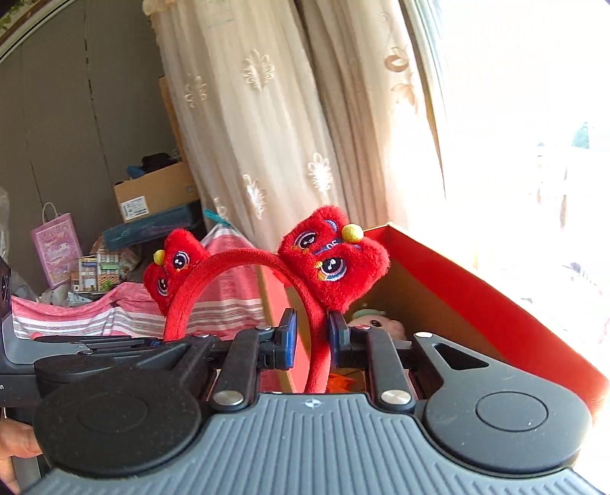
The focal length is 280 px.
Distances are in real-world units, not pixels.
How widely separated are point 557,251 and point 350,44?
0.74 metres

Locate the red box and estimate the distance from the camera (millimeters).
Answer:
[477, 289], 321 millimeters

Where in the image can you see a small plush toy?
(376, 324)

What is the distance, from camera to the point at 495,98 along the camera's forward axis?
548 mm

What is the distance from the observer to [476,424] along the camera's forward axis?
0.141 ft

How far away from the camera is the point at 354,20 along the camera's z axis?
0.53 metres

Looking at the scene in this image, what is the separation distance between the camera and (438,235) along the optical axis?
0.71m

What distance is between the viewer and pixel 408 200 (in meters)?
0.69

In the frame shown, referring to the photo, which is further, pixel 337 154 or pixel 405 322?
pixel 337 154

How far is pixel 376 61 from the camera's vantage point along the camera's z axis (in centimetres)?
55.4

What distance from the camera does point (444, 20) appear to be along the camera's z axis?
0.56 m

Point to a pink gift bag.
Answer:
[57,248]

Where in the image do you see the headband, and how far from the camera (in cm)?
(236,259), 15.5 cm

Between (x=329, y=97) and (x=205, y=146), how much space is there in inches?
14.16

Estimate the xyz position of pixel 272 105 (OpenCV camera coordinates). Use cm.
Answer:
(-9.2, -32.1, 58.1)

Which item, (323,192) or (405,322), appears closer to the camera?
(405,322)

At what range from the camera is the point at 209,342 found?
0.09m

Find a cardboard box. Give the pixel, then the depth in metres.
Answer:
[153,194], 0.721 metres

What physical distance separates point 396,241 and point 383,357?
461 millimetres

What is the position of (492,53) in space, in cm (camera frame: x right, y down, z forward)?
(44.4, -48.0, 47.5)

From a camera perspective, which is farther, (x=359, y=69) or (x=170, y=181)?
(x=170, y=181)

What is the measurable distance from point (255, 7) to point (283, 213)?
523 mm
